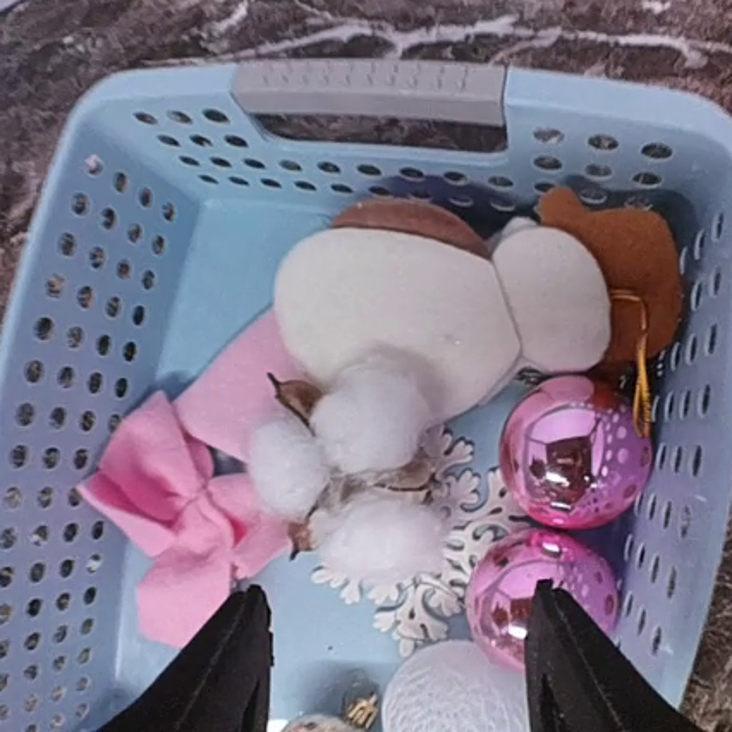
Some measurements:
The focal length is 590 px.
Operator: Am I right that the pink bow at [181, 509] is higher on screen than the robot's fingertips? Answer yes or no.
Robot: Yes.
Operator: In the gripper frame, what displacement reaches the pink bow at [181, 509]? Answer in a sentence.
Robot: It's 8.4 centimetres left, 6.9 centimetres down and 9.6 centimetres forward in the gripper's frame.
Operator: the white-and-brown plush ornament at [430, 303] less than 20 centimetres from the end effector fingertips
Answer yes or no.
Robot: yes
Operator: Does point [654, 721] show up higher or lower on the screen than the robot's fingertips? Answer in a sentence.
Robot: Point [654, 721] is lower in the shot.
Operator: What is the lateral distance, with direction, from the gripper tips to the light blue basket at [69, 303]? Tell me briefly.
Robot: Just about 11.5 centimetres left.
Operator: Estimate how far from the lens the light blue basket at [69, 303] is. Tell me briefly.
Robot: The depth is 18.4 centimetres.
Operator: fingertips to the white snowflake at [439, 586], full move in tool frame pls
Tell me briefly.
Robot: Shift 1.4 centimetres right, 8.2 centimetres down and 7.3 centimetres forward.
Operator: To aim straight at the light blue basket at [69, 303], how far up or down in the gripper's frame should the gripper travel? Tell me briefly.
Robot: Estimate: 1.4 centimetres up.
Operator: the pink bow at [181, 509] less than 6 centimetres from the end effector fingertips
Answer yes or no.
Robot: no
